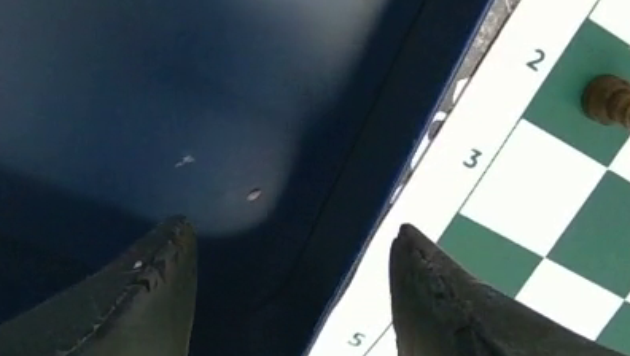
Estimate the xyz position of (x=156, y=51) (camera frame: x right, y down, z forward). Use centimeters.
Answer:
(-4.7, -3.8, 20.2)

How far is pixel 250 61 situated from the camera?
20.6 centimetres

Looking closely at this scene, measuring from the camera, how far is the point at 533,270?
0.241m

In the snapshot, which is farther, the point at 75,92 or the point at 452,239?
the point at 452,239

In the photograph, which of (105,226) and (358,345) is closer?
(105,226)

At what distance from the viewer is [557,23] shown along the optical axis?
21.3 cm

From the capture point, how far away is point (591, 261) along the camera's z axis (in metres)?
0.242

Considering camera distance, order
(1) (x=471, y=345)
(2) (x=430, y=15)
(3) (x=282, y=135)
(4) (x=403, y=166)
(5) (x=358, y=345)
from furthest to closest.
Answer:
(5) (x=358, y=345) > (3) (x=282, y=135) > (2) (x=430, y=15) > (4) (x=403, y=166) > (1) (x=471, y=345)

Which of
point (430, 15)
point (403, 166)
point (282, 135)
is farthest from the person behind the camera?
point (282, 135)

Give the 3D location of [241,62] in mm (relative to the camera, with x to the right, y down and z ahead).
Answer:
(-22, -35, 206)

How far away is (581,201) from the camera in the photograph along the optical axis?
0.234 m

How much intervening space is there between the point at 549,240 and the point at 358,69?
9.1cm

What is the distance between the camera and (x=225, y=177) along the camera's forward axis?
217mm

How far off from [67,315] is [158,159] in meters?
0.126

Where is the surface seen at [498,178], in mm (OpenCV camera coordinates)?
(60, 0, 228)

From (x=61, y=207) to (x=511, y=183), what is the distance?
14.6cm

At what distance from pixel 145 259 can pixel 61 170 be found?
0.363ft

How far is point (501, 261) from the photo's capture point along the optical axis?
0.783ft

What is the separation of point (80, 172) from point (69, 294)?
12.0cm

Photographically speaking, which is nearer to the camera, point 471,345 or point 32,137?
point 471,345

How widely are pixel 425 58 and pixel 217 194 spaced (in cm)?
8.0

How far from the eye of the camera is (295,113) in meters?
0.213

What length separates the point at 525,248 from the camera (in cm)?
23.8
